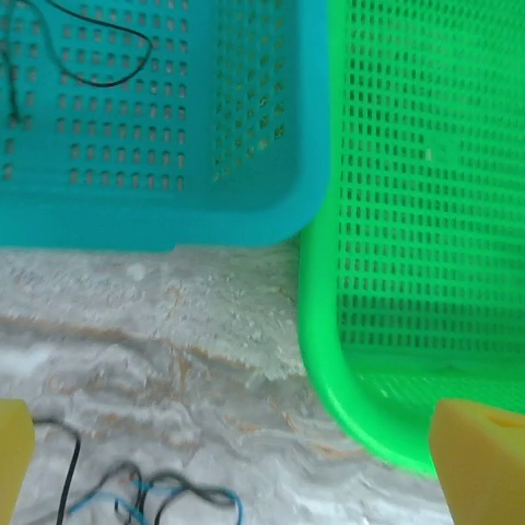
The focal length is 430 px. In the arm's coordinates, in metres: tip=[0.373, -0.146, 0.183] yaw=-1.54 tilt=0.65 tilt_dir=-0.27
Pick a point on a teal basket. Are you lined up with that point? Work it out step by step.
Teal basket: at (202, 152)
Going straight down, the gripper lands at: (169, 369)
Offset right in the image ≈ 0.017 m
Offset up in the image ≈ 0.132 m
Image right, in the arm's axes = (cos(yaw), sin(yaw)) = (cos(-1.54), sin(-1.54)) = (0.031, -1.000)
Image up, in the arm's axes = (-sin(yaw), cos(yaw)) = (1.000, 0.031)
Move = offset right × image right + offset up × image up = 0.017 × (0.031, -1.000) + 0.132 × (1.000, 0.031) = (0.133, -0.013) m
Target = tip + move = (0.373, -0.146) + (0.133, -0.013) = (0.506, -0.159) m
Distance to move = √(0.133² + (-0.013)²) = 0.134 m
Lined up (within 0.02 m)? 0.134 ≥ 0.02, so no
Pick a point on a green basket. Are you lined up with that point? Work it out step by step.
Green basket: at (433, 279)
Going straight down, the gripper lands at: (169, 369)
Offset right in the image ≈ 0.176 m
Offset up in the image ≈ 0.058 m
Image right, in the arm's axes = (cos(yaw), sin(yaw)) = (cos(-1.54), sin(-1.54)) = (0.031, -1.000)
Image up, in the arm's axes = (-sin(yaw), cos(yaw)) = (1.000, 0.031)
Move = offset right × image right + offset up × image up = 0.176 × (0.031, -1.000) + 0.058 × (1.000, 0.031) = (0.063, -0.174) m
Target = tip + move = (0.373, -0.146) + (0.063, -0.174) = (0.436, -0.320) m
Distance to move = √(0.063² + (-0.174)²) = 0.185 m
Lined up (within 0.02 m)? 0.185 ≥ 0.02, so no
